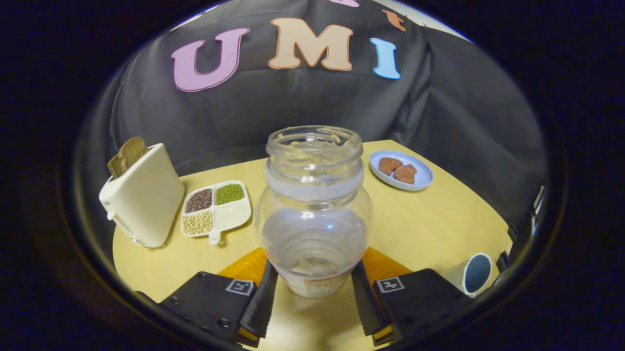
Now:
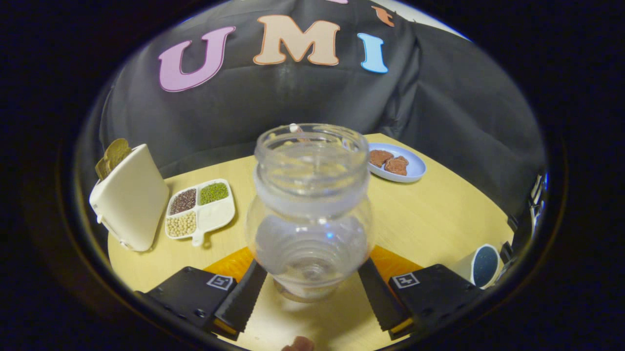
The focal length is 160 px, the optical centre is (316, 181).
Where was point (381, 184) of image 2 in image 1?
[388, 191]
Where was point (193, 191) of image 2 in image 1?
[209, 191]
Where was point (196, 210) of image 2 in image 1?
[212, 210]
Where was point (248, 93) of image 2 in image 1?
[264, 97]
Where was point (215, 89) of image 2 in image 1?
[231, 92]
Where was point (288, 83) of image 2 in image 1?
[302, 87]
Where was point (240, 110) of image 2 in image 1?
[255, 113]
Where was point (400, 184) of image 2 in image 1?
[407, 192]
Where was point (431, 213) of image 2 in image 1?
[434, 221]
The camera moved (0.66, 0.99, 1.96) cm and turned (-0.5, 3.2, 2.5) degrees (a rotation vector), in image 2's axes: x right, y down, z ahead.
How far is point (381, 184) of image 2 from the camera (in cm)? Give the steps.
Match in image 1: (388, 191)
Lens distortion: small
Corrected for the turn = (388, 191) rotated by (0.5, -3.2, -2.5) degrees = (378, 187)
Shift in x = 378 − 381 = -3 px, too small to triangulate
Depth ≈ 34.9 cm
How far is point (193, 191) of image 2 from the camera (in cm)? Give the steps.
Match in image 1: (209, 191)
Lens distortion: too large to triangulate
Depth ≈ 26.7 cm
